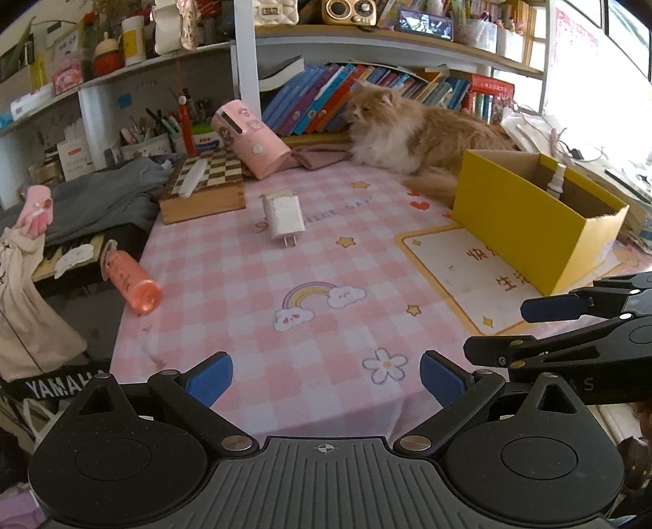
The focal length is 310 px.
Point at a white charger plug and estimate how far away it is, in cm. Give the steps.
Pixel: (284, 218)
Edges: (266, 220), (301, 211)
Size in pixels = √((301 - 266)² + (220 - 211)²) = 36 px
Physical size ≈ 4.7 cm
Depth = focal length · physical size / size in pixels = 310 · 4.7 / 36 = 40.5 cm
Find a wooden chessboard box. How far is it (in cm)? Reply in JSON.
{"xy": [203, 187], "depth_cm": 45.6}
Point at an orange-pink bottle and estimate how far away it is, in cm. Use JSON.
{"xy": [133, 281], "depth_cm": 28.8}
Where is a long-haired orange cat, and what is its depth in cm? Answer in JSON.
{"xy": [412, 130], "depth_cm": 58.2}
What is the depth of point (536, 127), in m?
0.65
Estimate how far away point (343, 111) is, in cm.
70.4
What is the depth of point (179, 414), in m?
0.07
